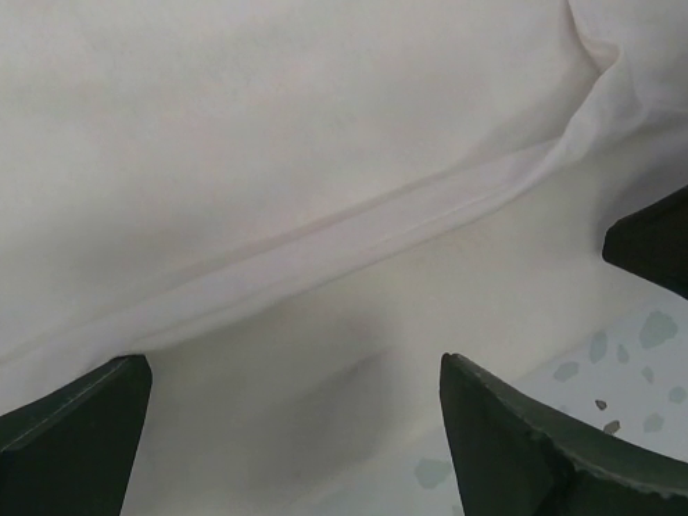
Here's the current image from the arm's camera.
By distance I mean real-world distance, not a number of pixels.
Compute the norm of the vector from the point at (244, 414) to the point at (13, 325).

The point at (244, 414) and the point at (13, 325) are 7.1 centimeters apart.

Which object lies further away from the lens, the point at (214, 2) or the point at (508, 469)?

Comparing how far the point at (214, 2) and the point at (508, 469) are from the camera, the farther is the point at (214, 2).

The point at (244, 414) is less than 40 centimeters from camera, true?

Yes

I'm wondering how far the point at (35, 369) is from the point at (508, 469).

Between the point at (508, 469) and the point at (35, 369), the distance is 12.6 centimeters.

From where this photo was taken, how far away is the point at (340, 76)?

From the lens, the point at (340, 76) is about 17.0 centimeters away.

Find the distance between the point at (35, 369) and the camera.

The point at (35, 369) sits 14.6 centimeters from the camera.

